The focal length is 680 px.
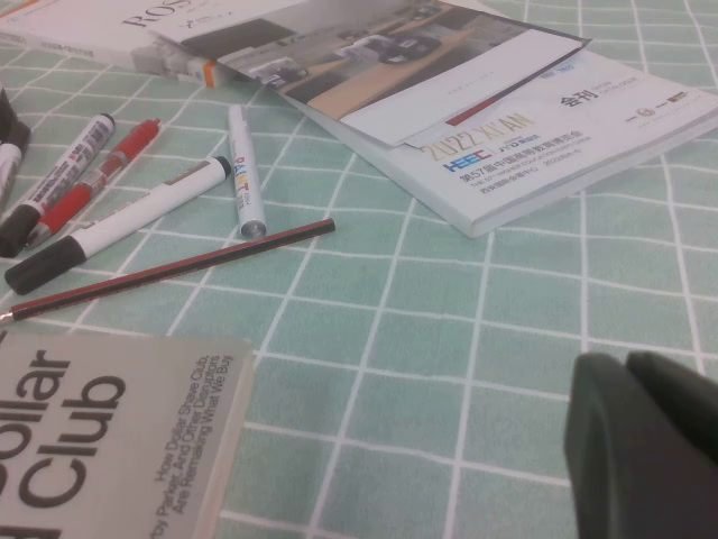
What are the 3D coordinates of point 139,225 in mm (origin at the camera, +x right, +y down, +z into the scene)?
(-121, -30, 393)

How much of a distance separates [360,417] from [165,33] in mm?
433

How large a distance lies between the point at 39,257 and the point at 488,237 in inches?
9.46

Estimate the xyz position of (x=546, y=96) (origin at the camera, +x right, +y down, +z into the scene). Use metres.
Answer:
(0.139, -0.128, 0.483)

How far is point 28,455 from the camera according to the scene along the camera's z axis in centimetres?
24.8

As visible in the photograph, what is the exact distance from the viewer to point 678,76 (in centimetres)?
51.9

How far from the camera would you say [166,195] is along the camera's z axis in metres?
0.404

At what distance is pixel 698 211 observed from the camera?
38.7 cm

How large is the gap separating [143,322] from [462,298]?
0.523ft

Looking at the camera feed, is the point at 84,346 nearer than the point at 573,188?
Yes

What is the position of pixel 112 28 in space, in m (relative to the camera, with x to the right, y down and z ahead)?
(-0.215, -0.226, 0.621)

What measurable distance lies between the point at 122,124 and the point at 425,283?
11.17 inches

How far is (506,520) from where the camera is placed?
0.247 metres

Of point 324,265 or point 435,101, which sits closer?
point 324,265

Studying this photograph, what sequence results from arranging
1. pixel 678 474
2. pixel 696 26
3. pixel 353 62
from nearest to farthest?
pixel 678 474, pixel 353 62, pixel 696 26

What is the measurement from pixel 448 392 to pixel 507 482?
0.048 meters

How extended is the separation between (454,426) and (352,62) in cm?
33.5

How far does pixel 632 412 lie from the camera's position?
0.089 m

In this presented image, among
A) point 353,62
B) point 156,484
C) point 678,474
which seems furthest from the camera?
point 353,62

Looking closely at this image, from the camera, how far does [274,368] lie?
12.18 inches

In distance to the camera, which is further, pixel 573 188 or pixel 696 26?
pixel 696 26

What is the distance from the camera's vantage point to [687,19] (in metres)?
0.606

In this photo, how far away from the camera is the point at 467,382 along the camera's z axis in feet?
0.976
